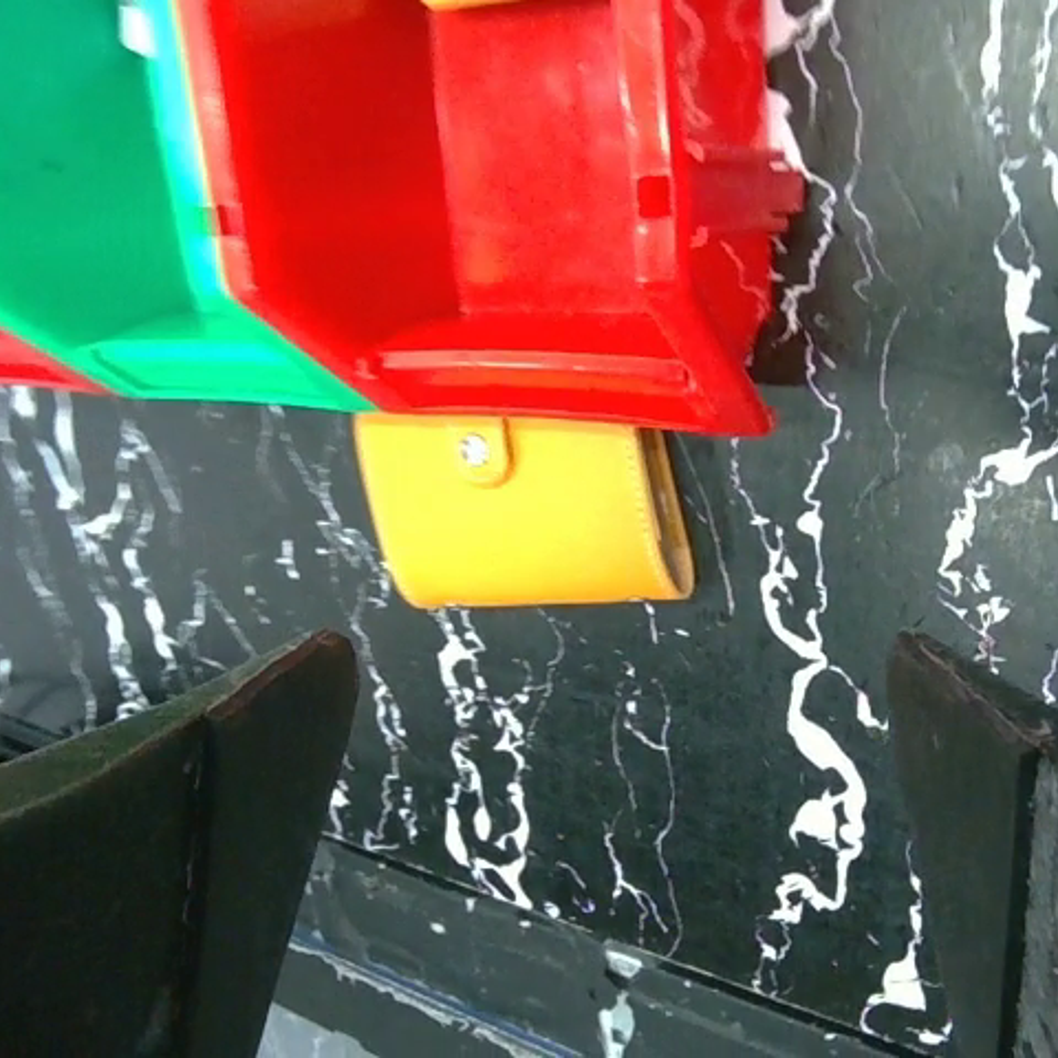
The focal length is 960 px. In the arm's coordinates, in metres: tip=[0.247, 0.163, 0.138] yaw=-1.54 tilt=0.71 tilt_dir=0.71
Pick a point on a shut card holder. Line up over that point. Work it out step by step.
Shut card holder: at (521, 512)
Spot straight below the gripper: (853, 466)
Offset right in the picture ~ -0.094 m
Offset up in the picture ~ -0.020 m
Picture right, in the arm's axes = (cos(yaw), sin(yaw)) = (cos(-1.54), sin(-1.54)) = (0.031, -1.000)
Picture up, in the arm's axes = (-sin(yaw), cos(yaw)) = (1.000, 0.031)
Move = offset right * picture right + offset up * picture up = -0.094 * (0.031, -1.000) + (-0.020) * (1.000, 0.031) = (-0.023, 0.093) m
Target = tip + move = (0.247, 0.163) + (-0.023, 0.093) = (0.224, 0.256) m
Distance to move = sqrt((-0.023)**2 + 0.093**2) = 0.096 m
Lined up before the move (within 0.02 m)? 0.096 >= 0.02, so no
